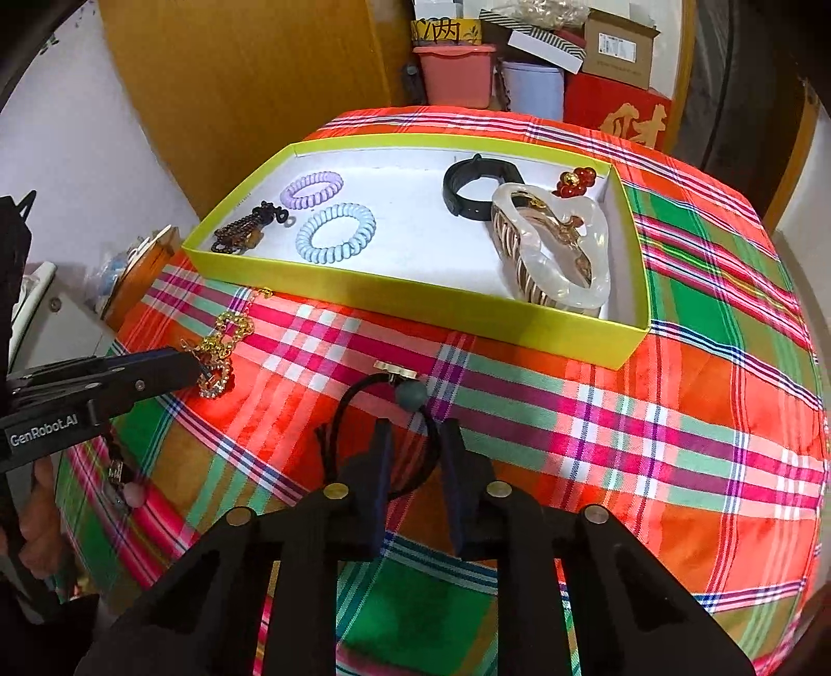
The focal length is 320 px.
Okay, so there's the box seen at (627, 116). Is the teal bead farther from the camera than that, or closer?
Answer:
closer
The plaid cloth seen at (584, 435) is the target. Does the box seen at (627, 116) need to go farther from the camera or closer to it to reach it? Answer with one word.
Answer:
closer
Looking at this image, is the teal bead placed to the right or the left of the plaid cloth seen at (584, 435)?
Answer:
left
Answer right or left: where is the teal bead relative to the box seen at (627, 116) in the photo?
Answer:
left
